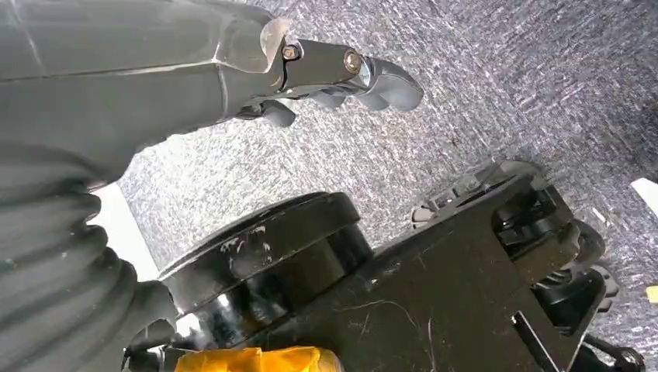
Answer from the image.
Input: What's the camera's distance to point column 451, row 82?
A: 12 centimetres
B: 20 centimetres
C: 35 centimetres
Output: C
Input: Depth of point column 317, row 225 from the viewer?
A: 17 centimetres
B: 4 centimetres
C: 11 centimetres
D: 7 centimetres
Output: C
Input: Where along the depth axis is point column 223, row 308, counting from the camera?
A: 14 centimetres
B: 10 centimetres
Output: B
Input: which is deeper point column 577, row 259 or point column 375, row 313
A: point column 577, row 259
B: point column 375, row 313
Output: A
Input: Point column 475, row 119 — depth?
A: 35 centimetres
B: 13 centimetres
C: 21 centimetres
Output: A
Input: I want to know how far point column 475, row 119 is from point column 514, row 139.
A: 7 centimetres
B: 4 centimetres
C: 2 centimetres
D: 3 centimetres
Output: B
